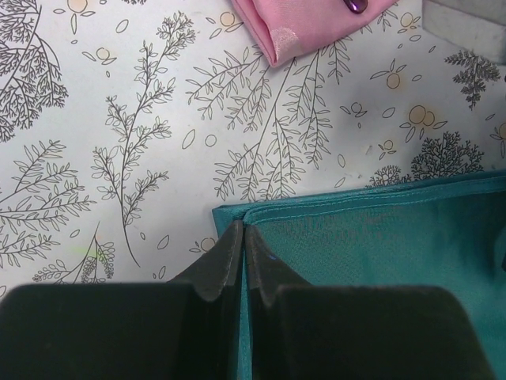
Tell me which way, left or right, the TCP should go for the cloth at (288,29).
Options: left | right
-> right
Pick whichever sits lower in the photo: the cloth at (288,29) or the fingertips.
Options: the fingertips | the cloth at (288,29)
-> the fingertips
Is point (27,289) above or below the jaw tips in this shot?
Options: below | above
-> below
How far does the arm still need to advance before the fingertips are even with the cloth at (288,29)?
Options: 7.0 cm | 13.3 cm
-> 7.0 cm
